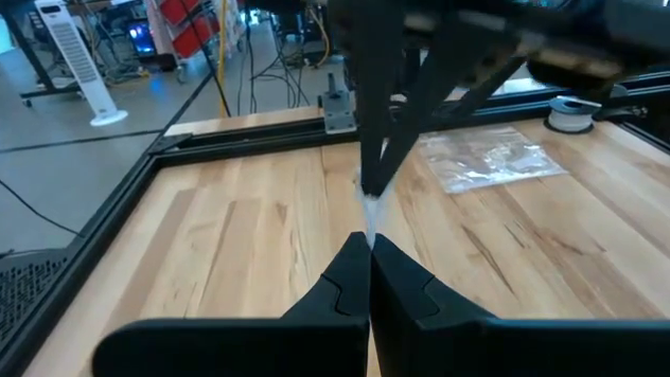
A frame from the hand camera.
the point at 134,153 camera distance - 2.370 meters
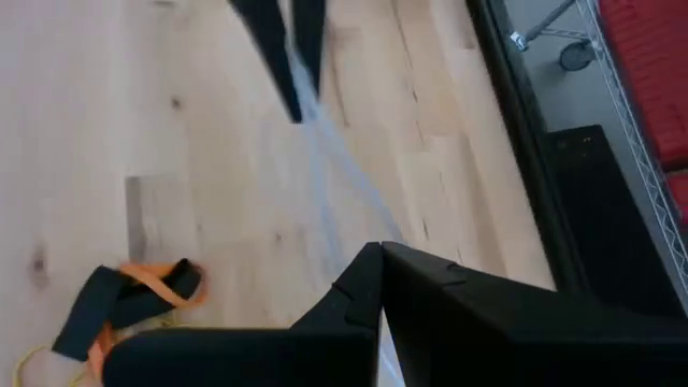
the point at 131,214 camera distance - 0.242 meters
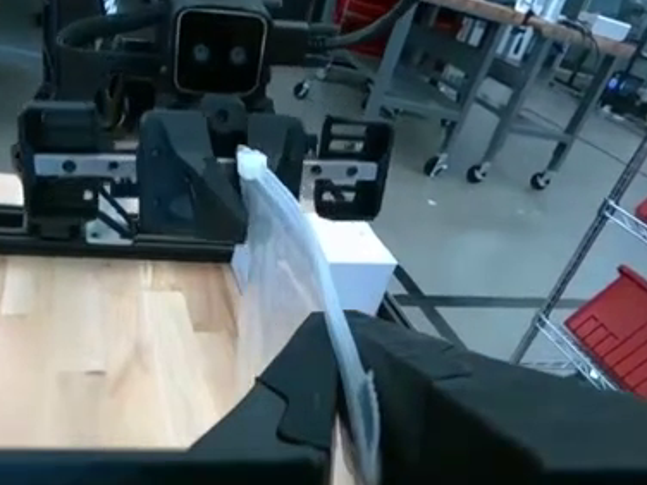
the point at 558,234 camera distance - 3.206 meters
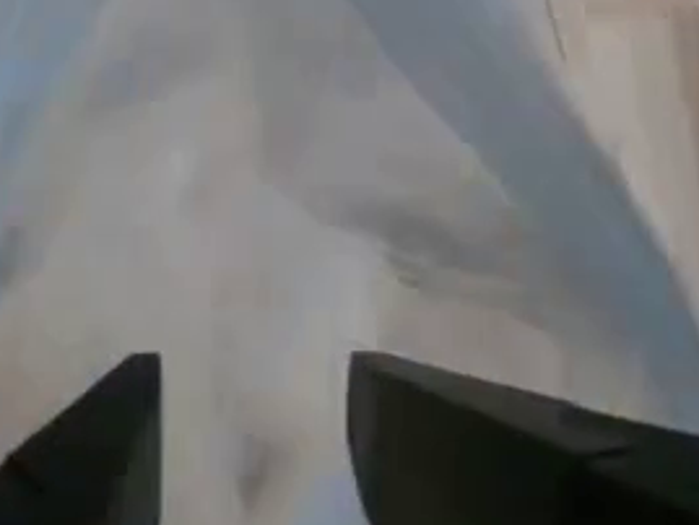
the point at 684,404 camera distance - 0.258 meters
